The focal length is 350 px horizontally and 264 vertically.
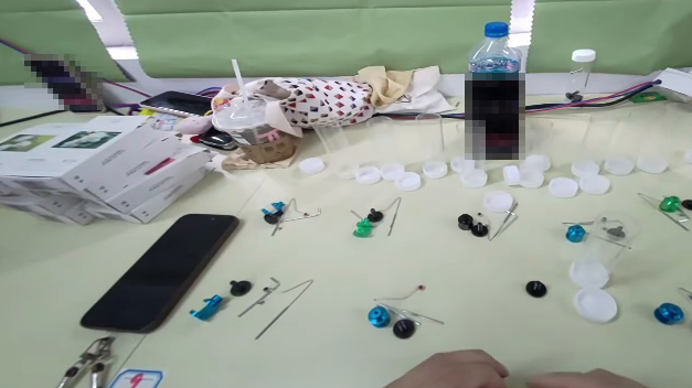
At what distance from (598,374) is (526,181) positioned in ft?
0.95

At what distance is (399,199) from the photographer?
1.553ft

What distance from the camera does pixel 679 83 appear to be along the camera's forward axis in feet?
1.39

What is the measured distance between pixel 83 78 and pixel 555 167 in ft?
3.25

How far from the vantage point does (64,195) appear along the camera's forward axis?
55.4 cm

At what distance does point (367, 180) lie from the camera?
20.13 inches

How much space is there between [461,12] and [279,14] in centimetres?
32.0

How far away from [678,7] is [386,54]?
1.555 ft

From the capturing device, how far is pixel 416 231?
0.43 m

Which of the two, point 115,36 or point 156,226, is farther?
point 115,36

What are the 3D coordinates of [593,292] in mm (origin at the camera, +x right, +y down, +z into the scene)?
(233, 127, 317)

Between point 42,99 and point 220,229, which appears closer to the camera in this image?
point 220,229

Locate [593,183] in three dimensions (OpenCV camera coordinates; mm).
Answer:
(317, -9, 400)

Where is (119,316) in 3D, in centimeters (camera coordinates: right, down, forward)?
(-20.9, 15.0, 45.1)

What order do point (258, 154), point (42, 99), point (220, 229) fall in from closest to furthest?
point (220, 229)
point (258, 154)
point (42, 99)

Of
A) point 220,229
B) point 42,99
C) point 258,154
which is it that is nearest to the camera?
point 220,229

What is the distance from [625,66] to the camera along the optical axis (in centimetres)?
46.4

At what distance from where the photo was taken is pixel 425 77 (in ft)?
1.96

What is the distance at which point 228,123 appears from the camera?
0.53m

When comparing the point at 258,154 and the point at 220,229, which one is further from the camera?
the point at 258,154

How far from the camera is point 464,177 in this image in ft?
1.53

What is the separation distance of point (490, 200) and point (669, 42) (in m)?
0.47

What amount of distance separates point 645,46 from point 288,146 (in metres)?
0.62
